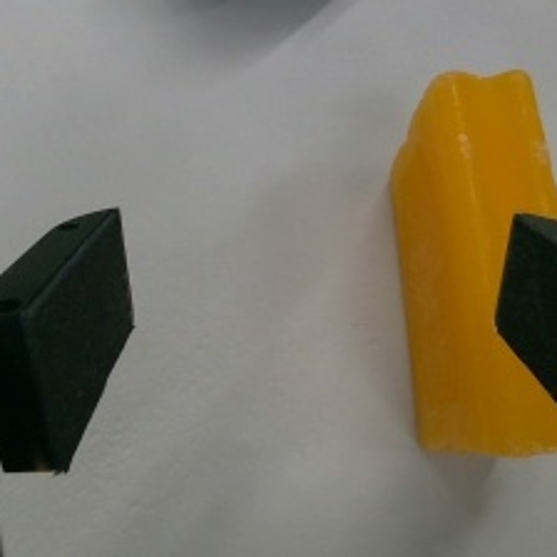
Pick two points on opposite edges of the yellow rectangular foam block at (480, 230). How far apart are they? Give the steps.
Actual size ≈ 10.5 cm
Edges: (463, 74), (505, 452)
Size in pixels = √((505 − 463)² + (452 − 74)²) = 380 px
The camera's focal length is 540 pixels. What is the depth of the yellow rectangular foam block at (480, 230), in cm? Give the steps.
Depth = focal length × actual size / size in pixels = 540 × 10.5 / 380 = 14.9 cm
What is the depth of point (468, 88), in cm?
15.7
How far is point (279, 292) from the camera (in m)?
0.204
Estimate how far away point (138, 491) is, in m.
0.179
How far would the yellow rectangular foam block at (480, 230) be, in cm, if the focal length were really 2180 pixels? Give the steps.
Depth = focal length × actual size / size in pixels = 2180 × 10.5 / 380 = 60.2 cm
